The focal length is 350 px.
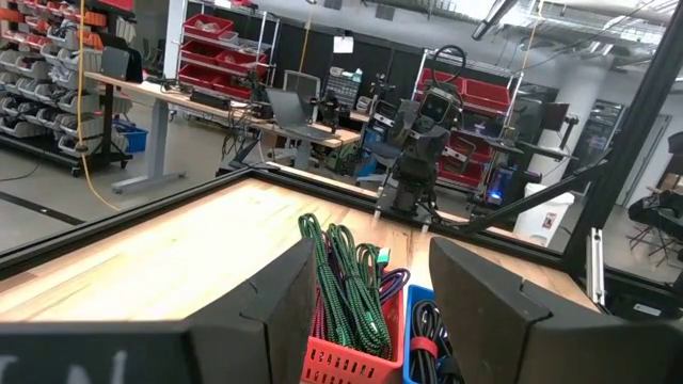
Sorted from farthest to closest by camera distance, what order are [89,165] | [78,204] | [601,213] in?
[89,165] > [78,204] > [601,213]

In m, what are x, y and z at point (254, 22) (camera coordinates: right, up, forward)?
(-1.260, 2.419, 4.826)

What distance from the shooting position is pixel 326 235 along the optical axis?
39.2cm

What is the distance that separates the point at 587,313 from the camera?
0.062 metres

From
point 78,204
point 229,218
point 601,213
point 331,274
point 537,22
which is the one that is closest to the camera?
point 331,274

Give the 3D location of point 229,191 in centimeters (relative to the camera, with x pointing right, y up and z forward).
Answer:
(-23.0, 0.7, 69.7)

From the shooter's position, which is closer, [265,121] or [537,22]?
[265,121]

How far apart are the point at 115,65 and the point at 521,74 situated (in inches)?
168.50

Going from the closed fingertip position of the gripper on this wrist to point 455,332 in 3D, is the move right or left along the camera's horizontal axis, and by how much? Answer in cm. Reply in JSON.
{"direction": "right", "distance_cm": 1.8}

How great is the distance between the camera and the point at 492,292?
0.230 ft

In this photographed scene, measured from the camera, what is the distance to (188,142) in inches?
166.40

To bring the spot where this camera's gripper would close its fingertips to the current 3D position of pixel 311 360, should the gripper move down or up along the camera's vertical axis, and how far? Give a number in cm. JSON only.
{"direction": "down", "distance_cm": 11.5}

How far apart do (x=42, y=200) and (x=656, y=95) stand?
297.3 centimetres

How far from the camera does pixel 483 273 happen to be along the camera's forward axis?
0.259ft

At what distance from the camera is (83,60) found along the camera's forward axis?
2.330 m

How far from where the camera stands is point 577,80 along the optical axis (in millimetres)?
4159

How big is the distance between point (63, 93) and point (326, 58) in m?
3.129

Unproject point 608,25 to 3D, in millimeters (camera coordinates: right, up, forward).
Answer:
(3186, 2049, 4118)

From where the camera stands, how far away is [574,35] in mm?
4272

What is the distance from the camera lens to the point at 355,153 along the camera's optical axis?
3.221 meters

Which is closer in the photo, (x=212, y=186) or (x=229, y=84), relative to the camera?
(x=212, y=186)

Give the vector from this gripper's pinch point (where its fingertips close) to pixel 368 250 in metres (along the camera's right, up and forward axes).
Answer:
(0.019, -0.046, 0.299)

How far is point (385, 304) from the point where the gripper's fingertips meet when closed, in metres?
0.292

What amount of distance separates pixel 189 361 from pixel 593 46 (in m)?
5.516

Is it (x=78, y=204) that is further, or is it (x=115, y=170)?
(x=115, y=170)

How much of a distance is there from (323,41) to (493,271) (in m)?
5.154

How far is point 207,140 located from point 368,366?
4740mm
